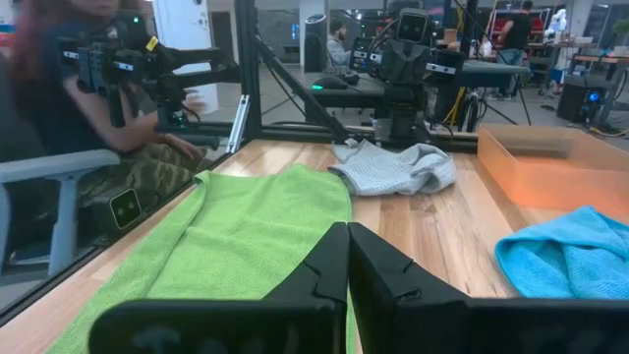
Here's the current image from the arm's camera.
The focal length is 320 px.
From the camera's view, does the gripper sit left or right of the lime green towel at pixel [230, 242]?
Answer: Right.
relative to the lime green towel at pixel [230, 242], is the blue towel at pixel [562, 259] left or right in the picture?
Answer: Right.
